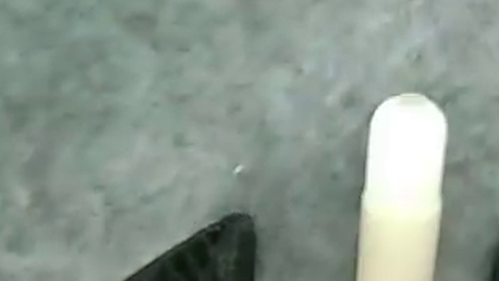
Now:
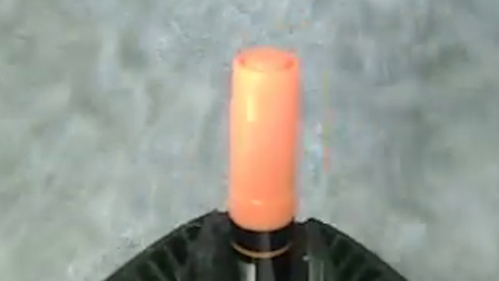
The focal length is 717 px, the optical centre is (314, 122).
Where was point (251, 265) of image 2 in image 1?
moved
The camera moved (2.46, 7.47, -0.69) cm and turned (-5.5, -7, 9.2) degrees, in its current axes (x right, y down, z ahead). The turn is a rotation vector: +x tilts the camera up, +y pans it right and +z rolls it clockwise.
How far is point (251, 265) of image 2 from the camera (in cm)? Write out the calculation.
Match in image 1: it moved, so can't triangulate
Depth ≈ 12.4 cm
